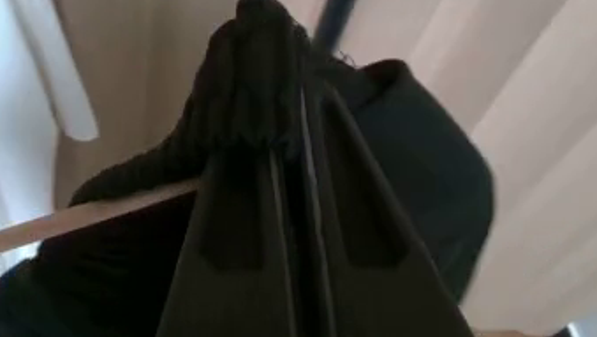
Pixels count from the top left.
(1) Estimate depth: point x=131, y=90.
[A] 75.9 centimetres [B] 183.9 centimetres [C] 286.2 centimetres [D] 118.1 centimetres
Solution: [A]
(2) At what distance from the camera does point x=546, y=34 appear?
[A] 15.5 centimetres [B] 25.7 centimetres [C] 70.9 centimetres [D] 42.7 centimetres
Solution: [C]
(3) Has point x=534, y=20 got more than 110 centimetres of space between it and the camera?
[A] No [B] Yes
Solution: [A]
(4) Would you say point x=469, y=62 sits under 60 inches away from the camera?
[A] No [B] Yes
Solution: [B]
